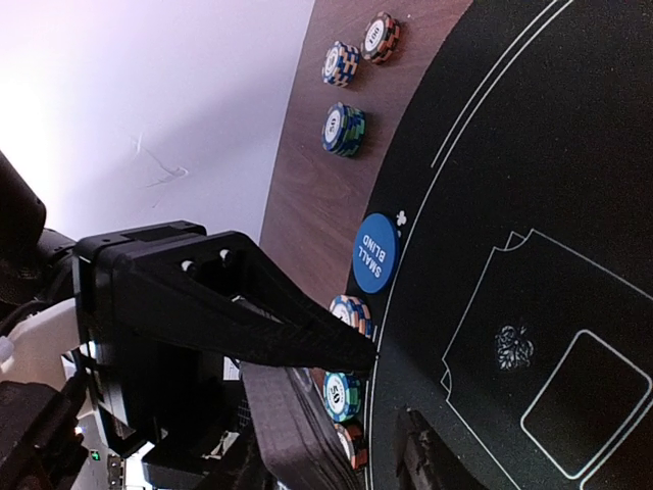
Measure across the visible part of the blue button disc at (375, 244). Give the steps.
Real span ~ 4.8 cm
Endpoints: (375, 213), (375, 292)
Apparent span = 292 - 213 = 79 px
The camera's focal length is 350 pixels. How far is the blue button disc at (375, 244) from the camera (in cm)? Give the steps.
Depth = focal length * real span / apparent span = 350 * 4.8 / 79 = 21.3 cm
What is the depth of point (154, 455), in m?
0.108
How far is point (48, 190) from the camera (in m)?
0.429
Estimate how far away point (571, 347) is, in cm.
9.4
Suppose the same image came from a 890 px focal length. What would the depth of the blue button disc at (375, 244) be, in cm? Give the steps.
Depth = focal length * real span / apparent span = 890 * 4.8 / 79 = 54.1 cm
